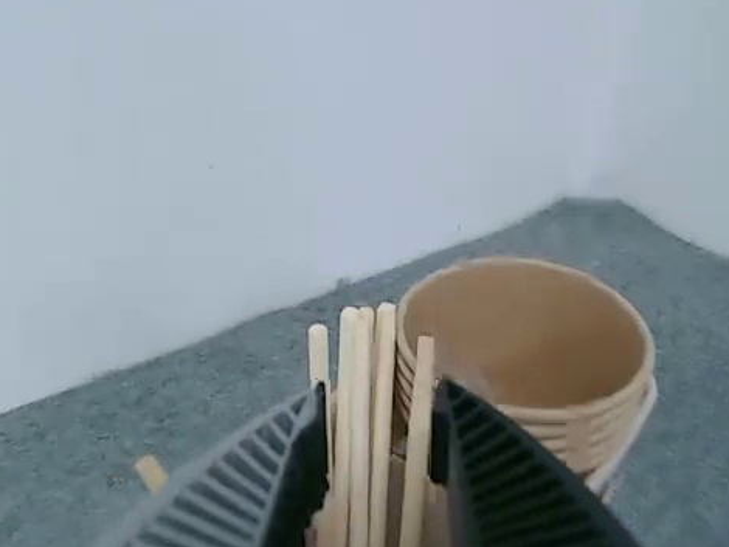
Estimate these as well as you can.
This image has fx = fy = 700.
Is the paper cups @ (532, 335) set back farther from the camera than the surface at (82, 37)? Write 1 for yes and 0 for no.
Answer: 0
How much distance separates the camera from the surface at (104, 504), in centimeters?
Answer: Somewhere near 36.4cm.
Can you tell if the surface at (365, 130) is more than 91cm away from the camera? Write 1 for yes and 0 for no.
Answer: 0
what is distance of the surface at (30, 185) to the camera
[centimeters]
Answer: About 37.3cm from the camera.
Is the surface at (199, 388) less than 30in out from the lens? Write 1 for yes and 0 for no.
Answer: 1
